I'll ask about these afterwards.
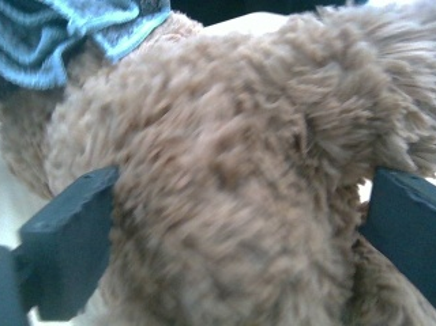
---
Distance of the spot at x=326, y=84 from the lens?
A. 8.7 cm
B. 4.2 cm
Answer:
A
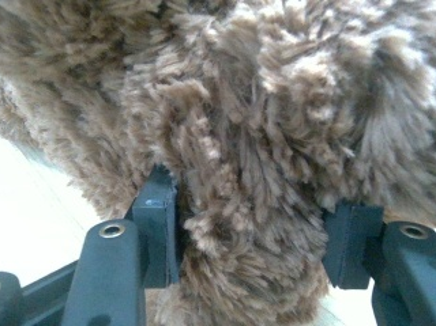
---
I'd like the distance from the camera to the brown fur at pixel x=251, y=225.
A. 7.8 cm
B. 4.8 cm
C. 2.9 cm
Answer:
A
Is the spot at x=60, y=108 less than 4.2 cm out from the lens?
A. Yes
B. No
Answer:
B
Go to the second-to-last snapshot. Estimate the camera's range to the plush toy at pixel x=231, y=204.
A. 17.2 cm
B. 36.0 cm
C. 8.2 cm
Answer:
C
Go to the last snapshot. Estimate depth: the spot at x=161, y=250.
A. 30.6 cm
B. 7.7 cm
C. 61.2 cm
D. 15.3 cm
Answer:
B
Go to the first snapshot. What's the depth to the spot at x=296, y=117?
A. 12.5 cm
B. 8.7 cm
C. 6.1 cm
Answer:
B
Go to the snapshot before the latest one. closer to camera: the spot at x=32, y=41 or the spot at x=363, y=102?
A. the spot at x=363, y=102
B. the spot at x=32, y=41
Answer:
A
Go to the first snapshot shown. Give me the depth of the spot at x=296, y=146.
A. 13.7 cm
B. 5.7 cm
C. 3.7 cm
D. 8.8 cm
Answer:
D
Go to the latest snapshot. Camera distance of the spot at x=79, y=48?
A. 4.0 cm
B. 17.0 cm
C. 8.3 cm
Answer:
C
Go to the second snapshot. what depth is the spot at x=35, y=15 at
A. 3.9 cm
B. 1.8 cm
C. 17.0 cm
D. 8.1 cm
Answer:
D
